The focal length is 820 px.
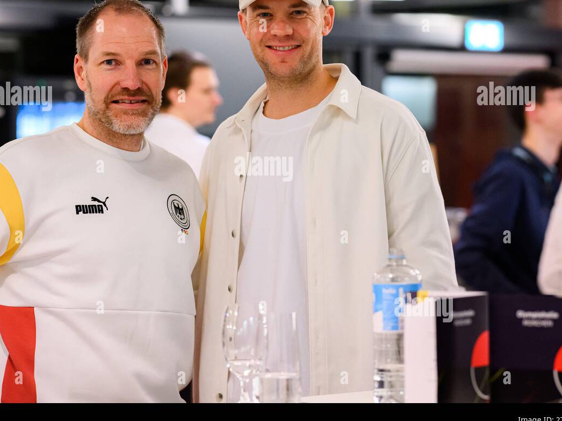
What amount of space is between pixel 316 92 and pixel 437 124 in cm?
562

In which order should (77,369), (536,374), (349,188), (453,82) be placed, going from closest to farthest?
(536,374) → (77,369) → (349,188) → (453,82)

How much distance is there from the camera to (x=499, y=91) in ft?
25.0

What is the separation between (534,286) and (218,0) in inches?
151

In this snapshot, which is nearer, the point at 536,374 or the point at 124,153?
the point at 536,374

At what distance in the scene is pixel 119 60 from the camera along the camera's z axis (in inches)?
86.1

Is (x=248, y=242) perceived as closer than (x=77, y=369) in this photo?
No

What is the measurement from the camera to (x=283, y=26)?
7.92 feet

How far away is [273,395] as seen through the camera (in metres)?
1.64

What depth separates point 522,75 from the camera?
477 centimetres

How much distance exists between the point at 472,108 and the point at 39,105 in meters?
4.04

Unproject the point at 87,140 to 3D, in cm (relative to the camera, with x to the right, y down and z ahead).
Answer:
(-51, -18, 214)

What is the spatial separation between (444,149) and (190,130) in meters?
4.26

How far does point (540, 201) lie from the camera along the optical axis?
4283 mm

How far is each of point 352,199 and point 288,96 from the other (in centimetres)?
39

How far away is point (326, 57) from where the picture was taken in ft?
23.9

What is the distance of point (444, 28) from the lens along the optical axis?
24.3 feet

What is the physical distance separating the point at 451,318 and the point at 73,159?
41.9 inches

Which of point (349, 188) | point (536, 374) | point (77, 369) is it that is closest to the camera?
point (536, 374)

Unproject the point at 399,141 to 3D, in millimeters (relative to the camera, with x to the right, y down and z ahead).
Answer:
(341, -200, 2377)

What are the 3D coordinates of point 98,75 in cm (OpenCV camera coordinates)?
(-49, -36, 219)

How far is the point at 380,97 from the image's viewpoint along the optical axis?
247 centimetres

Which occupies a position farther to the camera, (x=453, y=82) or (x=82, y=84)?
(x=453, y=82)
